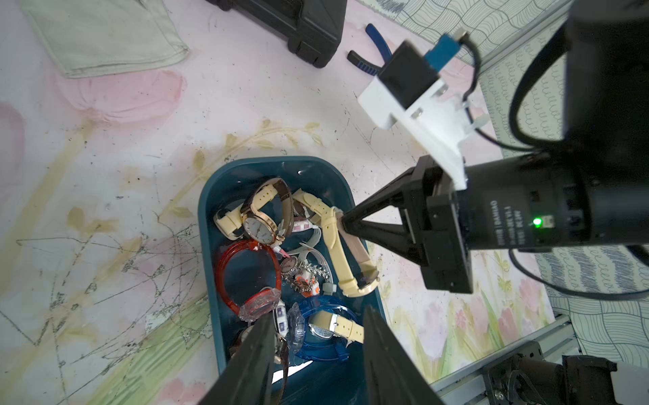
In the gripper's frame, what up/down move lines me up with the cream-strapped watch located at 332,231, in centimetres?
Down 3.4 cm
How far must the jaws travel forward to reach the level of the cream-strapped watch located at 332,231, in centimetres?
11.3 cm
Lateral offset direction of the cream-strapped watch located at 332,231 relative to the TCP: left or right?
Right
